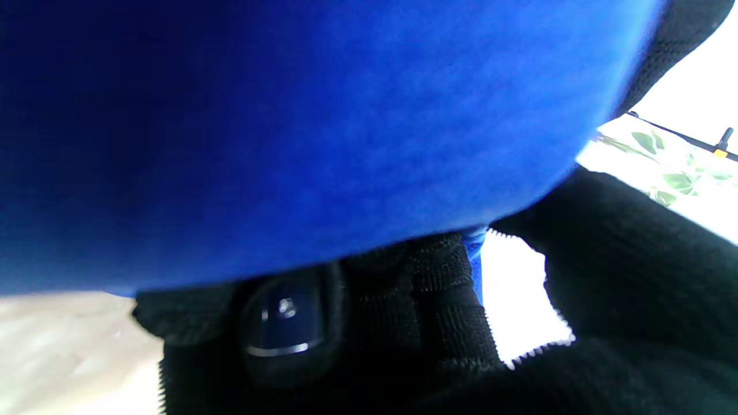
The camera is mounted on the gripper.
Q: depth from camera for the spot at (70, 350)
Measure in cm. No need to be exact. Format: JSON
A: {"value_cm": 14}
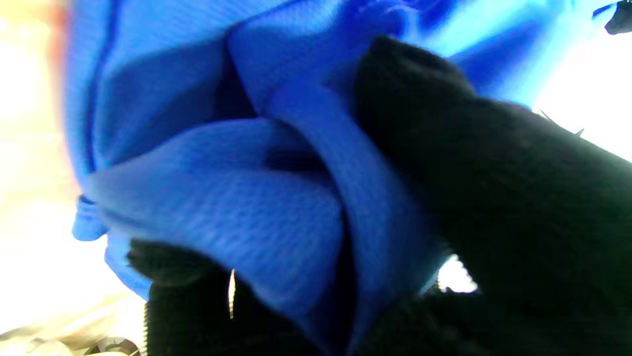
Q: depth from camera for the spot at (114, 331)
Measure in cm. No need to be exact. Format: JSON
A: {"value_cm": 27}
